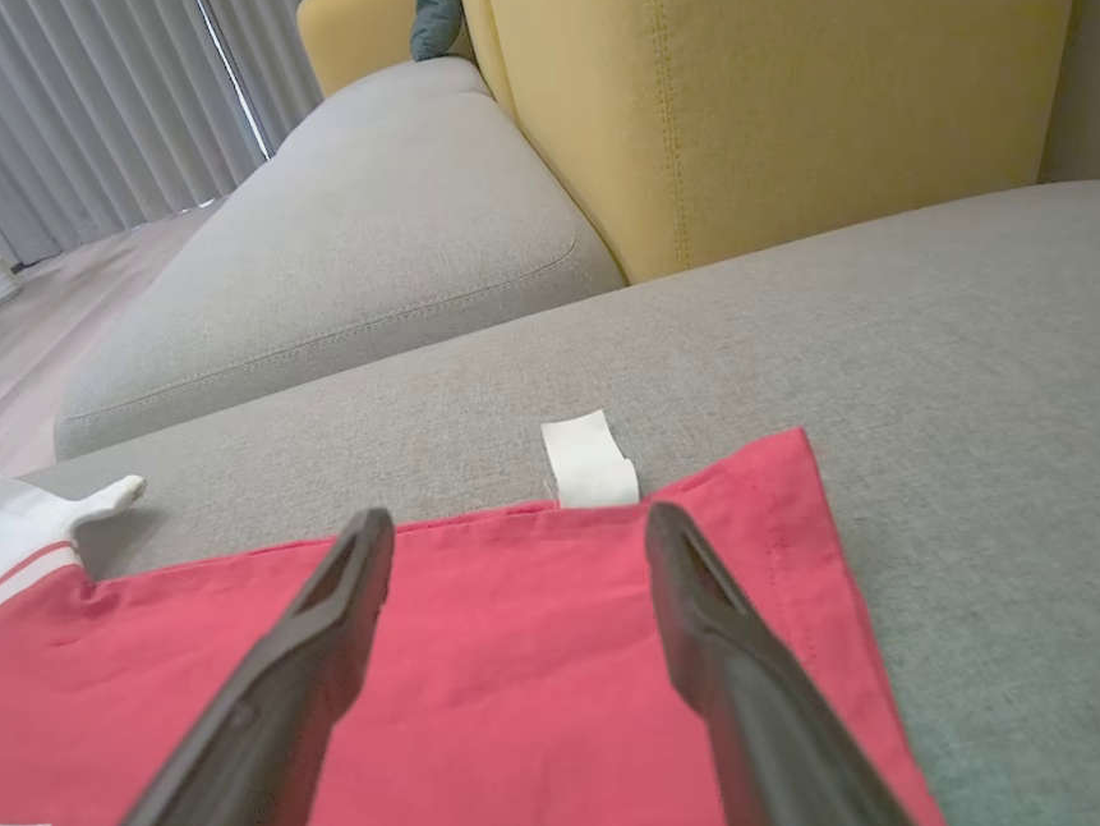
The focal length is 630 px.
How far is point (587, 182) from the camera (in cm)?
63.6
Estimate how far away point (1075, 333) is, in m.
0.225
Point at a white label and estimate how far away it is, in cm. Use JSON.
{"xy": [592, 463], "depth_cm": 22.4}
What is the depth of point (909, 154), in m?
0.437
